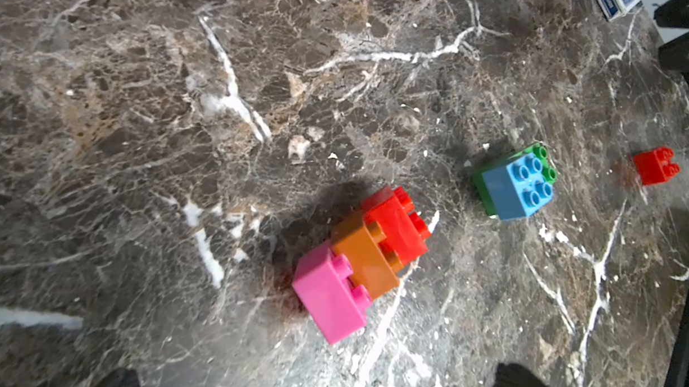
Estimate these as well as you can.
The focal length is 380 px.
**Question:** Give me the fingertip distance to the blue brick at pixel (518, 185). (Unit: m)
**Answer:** 0.195 m

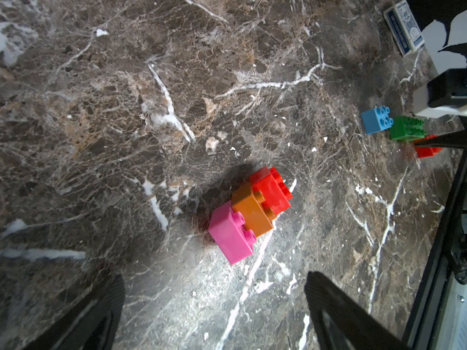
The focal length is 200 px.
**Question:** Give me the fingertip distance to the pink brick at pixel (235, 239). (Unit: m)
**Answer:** 0.049 m

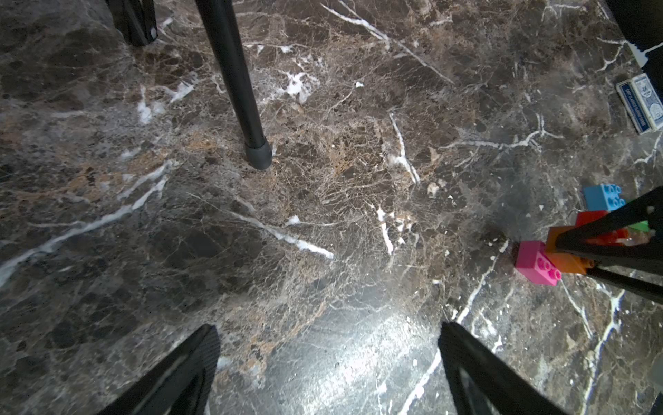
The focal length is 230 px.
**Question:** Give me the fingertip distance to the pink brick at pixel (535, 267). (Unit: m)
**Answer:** 0.251 m

